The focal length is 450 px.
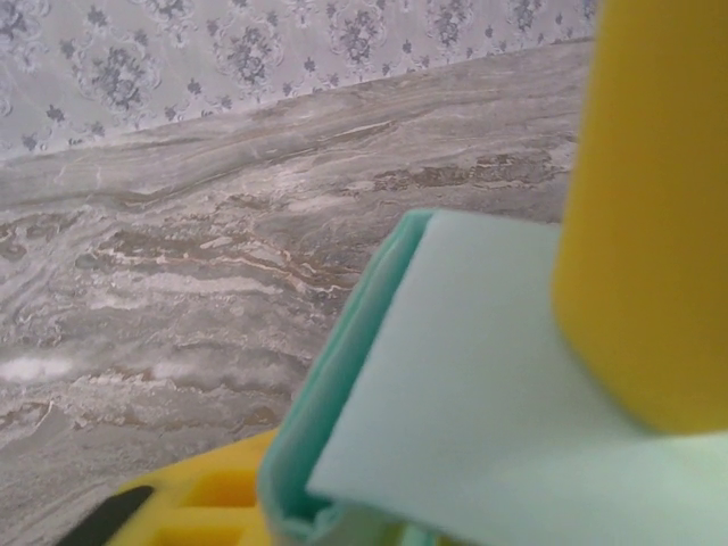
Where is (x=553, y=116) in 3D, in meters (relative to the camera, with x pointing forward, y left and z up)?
(0.350, -0.145, 0.124)

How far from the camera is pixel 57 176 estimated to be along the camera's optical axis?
0.310m

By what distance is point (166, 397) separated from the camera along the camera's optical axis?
160 millimetres

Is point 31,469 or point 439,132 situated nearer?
point 31,469

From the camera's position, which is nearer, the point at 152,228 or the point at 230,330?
the point at 230,330

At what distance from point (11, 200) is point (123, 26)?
0.176 metres

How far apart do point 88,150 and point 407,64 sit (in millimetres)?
336

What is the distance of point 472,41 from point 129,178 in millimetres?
420

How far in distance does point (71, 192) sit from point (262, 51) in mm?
226

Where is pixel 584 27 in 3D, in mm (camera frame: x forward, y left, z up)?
(596, -290, 332)

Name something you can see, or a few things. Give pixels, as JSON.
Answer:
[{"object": "paper box", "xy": [478, 377]}]

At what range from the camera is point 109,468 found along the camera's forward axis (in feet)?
0.459

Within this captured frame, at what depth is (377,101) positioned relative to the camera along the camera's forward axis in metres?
0.398

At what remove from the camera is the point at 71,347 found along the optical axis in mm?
182

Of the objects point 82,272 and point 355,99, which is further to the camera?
point 355,99

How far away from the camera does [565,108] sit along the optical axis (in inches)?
14.24

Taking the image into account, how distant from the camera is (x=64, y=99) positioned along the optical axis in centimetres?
36.9

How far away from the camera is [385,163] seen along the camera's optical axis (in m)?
0.299
